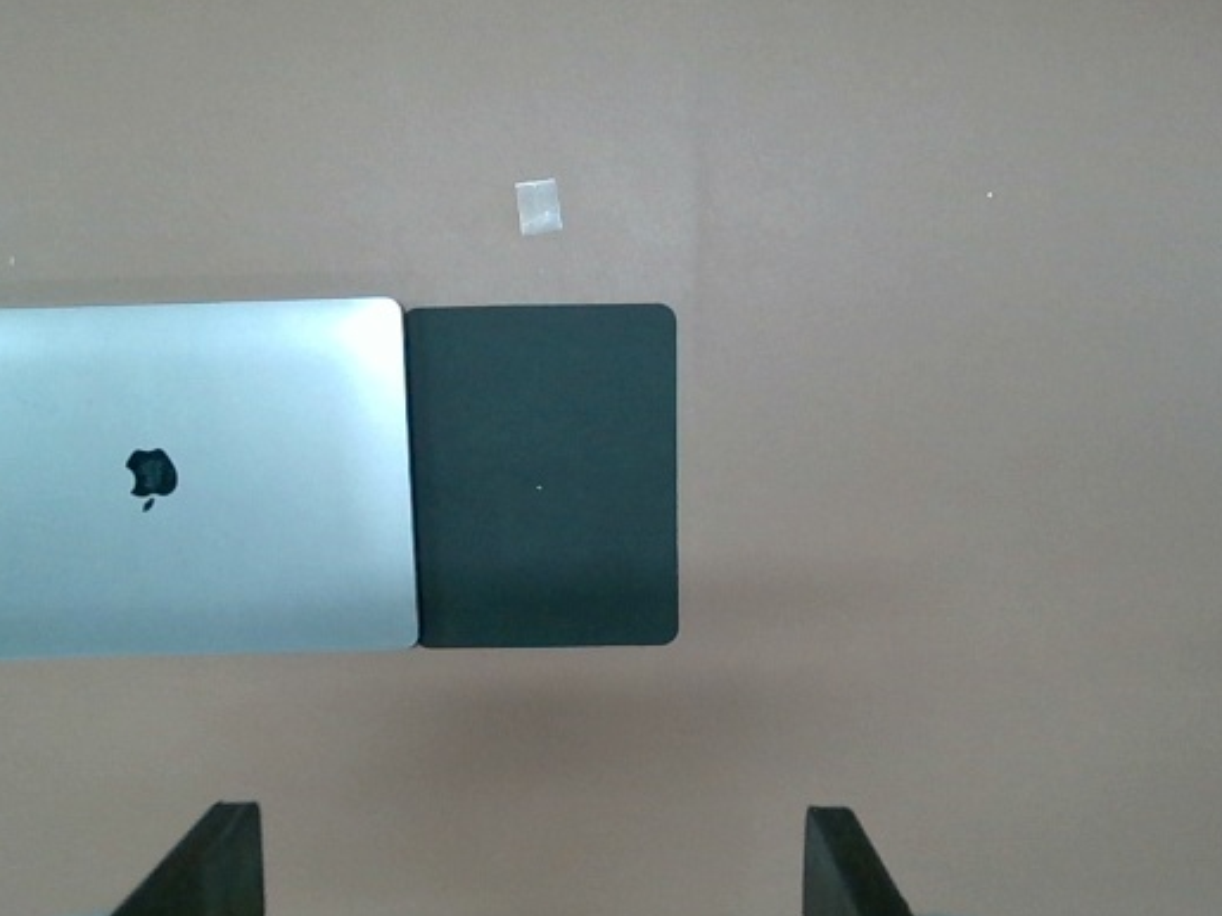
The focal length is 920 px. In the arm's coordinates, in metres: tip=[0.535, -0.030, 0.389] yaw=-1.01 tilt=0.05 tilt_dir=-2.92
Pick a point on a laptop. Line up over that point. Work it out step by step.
Laptop: at (176, 480)
Where the gripper would land: (587, 496)
Gap right in the image ≈ -0.236 m
Gap up in the image ≈ 0.017 m
Image right, in the arm's axes = (cos(yaw), sin(yaw)) = (cos(-1.01), sin(-1.01)) = (0.532, -0.847)
Image up, in the arm's axes = (-sin(yaw), cos(yaw)) = (0.847, 0.532)
Move = gap right × image right + gap up × image up = -0.236 × (0.532, -0.847) + 0.017 × (0.847, 0.532) = (-0.111, 0.209) m
Target = tip + move = (0.535, -0.030) + (-0.111, 0.209) = (0.424, 0.179) m
Distance to move = √((-0.111)² + 0.209²) = 0.237 m
Lined up already (within 0.02 m)? 0.237 ≥ 0.02, so no
